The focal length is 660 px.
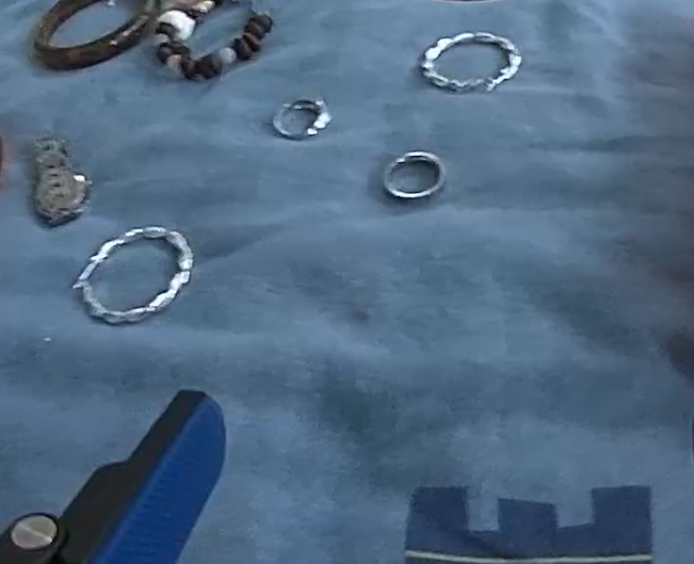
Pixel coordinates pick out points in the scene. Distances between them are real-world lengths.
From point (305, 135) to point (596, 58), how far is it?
0.122m

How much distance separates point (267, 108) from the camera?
0.831 feet

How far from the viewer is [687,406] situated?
0.518 ft

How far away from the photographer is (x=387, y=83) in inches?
9.91

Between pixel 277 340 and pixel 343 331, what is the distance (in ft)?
0.064

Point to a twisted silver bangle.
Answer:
(134, 275)

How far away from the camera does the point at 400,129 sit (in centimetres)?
23.3

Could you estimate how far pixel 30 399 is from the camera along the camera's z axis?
0.616 feet

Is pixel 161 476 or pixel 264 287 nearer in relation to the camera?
pixel 161 476

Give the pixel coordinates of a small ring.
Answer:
(412, 176)

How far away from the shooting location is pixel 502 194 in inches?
8.12

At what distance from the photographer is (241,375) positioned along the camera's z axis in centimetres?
18.4

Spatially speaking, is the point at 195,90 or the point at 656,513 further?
the point at 195,90

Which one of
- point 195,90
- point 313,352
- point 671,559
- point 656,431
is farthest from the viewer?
point 195,90

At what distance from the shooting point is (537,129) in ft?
0.725

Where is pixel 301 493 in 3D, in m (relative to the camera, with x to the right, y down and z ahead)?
(-0.013, 0.054, 0.163)

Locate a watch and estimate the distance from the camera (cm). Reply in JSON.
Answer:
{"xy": [58, 179], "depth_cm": 24.8}

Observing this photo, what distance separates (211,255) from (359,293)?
5.3 centimetres

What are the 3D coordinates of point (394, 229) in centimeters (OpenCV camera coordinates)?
(1.5, -1.6, 20.5)

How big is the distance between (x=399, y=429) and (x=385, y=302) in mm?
39

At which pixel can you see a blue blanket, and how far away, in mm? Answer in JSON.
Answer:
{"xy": [575, 243], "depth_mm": 191}

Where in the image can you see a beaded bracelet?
[212,46]
